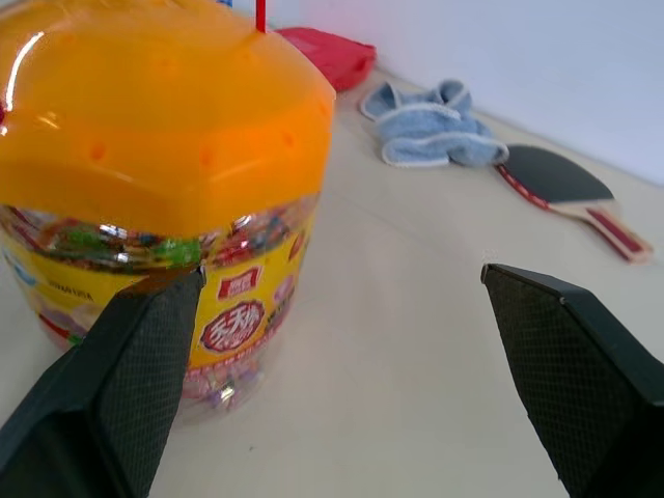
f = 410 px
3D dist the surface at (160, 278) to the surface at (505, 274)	8 cm
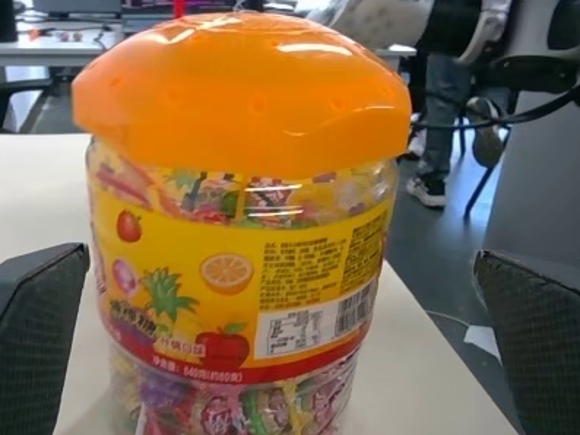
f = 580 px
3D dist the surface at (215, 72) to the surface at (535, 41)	32 cm
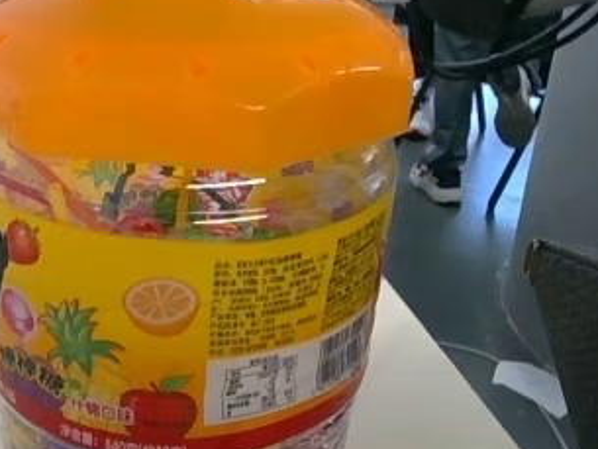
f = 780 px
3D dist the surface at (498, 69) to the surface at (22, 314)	33 cm
